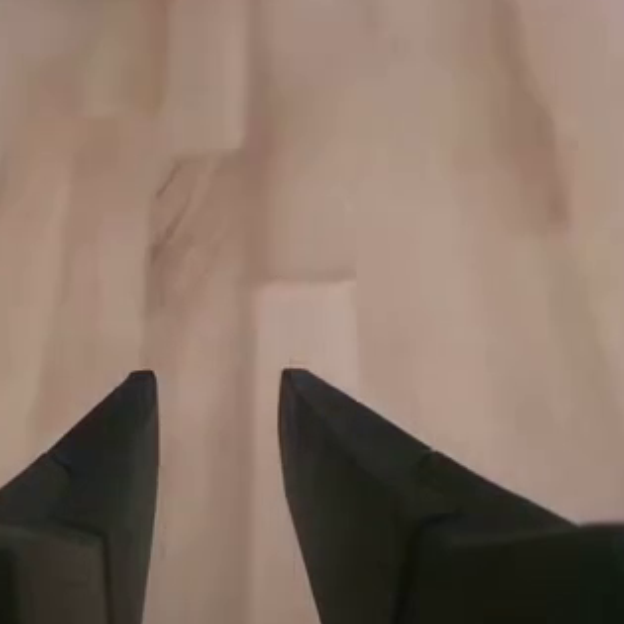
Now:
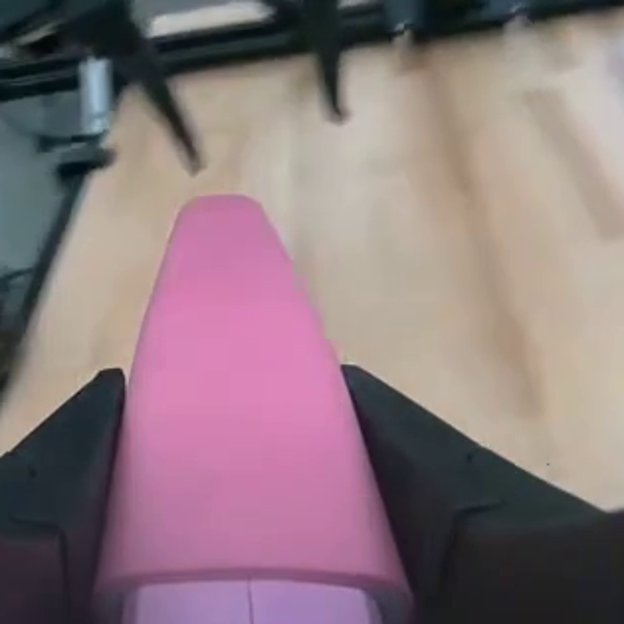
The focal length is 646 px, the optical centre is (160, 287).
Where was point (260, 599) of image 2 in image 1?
out of view
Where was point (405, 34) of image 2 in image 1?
out of view
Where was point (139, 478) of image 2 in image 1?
moved
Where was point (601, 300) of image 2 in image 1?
out of view
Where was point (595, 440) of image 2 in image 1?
out of view
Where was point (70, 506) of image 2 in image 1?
on the gripper
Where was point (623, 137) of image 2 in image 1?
out of view
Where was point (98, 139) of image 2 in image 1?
out of view
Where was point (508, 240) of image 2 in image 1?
out of view
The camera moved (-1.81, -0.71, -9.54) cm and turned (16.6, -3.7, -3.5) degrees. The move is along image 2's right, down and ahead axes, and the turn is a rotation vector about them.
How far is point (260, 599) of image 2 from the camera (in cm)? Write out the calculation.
In image 1: out of view, so can't triangulate
Depth by eye ≈ 6.8 cm
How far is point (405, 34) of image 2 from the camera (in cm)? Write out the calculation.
In image 1: out of view, so can't triangulate
Depth by eye ≈ 66.4 cm
